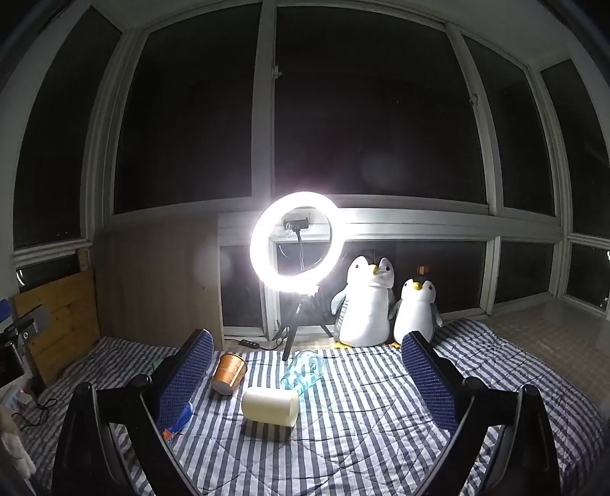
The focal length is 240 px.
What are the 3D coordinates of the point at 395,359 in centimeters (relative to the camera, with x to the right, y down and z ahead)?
(23.6, 25.1, 55.5)

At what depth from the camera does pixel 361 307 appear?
648 mm

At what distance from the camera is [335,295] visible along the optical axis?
28.23 inches

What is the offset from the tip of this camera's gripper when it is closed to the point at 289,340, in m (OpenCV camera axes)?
(-0.048, 0.174, 0.496)

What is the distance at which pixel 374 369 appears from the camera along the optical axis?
1.739 feet

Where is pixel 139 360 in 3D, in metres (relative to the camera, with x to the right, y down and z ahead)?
(-0.485, 0.280, 0.516)

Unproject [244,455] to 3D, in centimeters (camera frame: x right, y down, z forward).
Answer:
(-10.2, 31.7, 28.5)

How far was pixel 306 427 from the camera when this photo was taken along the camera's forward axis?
1.178ft

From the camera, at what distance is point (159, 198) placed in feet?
2.162

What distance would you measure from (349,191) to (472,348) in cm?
59.2

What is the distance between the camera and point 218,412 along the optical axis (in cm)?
38.5

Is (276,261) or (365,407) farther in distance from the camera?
(276,261)

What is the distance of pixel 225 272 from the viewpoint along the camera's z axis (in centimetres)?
74.2

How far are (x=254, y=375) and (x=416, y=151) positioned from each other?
0.852 metres

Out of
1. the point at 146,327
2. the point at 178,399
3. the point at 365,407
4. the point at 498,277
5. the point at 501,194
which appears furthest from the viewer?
the point at 498,277

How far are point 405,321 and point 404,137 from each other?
1.982ft

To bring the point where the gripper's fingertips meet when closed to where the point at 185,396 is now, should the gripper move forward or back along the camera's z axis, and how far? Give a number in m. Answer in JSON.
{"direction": "back", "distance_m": 0.048}

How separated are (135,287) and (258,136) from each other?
619mm

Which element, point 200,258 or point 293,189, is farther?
point 293,189

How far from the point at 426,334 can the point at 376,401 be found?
26.4cm

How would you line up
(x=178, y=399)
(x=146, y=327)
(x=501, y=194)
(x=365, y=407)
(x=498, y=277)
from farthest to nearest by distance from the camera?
1. (x=498, y=277)
2. (x=501, y=194)
3. (x=146, y=327)
4. (x=365, y=407)
5. (x=178, y=399)

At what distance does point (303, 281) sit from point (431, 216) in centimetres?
45.4

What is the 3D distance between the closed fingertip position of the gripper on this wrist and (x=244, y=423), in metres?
0.373

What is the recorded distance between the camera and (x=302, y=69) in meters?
0.617

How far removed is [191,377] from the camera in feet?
0.292

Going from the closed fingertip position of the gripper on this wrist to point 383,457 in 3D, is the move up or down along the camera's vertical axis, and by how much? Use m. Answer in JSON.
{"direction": "down", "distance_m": 0.276}

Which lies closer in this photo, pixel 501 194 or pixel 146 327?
pixel 146 327
